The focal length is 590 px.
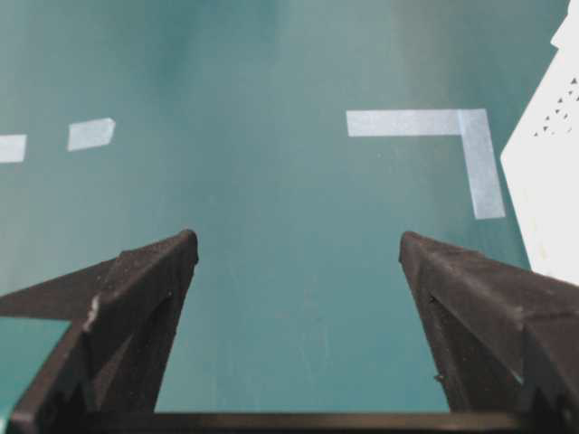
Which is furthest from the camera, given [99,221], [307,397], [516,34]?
[516,34]

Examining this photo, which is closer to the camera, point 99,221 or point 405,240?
point 405,240

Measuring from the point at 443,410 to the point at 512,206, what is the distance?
0.409 ft

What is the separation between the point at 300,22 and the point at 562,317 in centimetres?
33.1

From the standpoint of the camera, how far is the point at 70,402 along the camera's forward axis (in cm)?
8.4

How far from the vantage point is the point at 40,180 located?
339 mm

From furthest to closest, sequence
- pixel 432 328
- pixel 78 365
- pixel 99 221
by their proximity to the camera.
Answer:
pixel 99 221 → pixel 432 328 → pixel 78 365

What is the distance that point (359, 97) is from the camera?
36.4 cm

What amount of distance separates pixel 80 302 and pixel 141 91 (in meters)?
0.29

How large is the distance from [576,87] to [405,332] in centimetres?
15.2

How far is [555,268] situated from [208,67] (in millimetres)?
237

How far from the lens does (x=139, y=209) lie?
1.095 feet

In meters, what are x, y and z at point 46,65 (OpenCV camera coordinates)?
(-0.150, -0.100, 0.367)

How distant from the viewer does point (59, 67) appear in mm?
367

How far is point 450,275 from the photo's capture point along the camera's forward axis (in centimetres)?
11.9

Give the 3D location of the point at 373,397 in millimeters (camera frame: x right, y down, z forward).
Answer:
(44, 88, 300)

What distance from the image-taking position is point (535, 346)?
85mm

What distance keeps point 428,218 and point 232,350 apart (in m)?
0.13

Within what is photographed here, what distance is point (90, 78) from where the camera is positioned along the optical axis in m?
0.36

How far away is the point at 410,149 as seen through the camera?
0.35 m

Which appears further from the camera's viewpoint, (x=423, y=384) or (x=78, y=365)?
(x=423, y=384)

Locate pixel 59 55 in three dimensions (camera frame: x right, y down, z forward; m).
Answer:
(-0.143, -0.107, 0.370)

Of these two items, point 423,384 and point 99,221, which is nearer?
point 423,384
